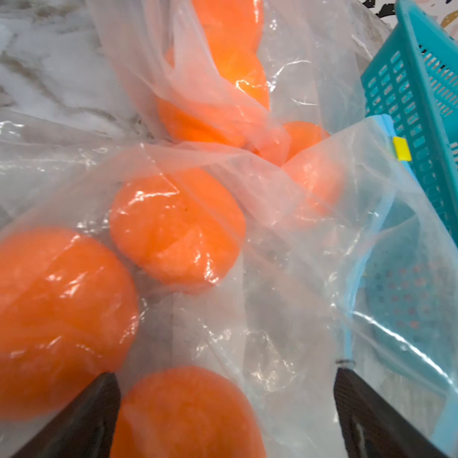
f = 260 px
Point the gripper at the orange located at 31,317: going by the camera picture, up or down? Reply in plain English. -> Move up in the image.
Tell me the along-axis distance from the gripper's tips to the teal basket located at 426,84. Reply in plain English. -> The teal basket located at 426,84 is 0.170m ahead.
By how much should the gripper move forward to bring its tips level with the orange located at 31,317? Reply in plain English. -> Around 0.007m to go.
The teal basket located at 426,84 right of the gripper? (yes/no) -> Yes
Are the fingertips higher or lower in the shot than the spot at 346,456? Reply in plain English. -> The fingertips are higher in the shot.
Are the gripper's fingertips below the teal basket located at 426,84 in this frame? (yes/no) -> Yes.
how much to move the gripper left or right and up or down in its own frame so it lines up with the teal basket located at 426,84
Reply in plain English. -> The gripper should go 0.157m right and 0.098m up.
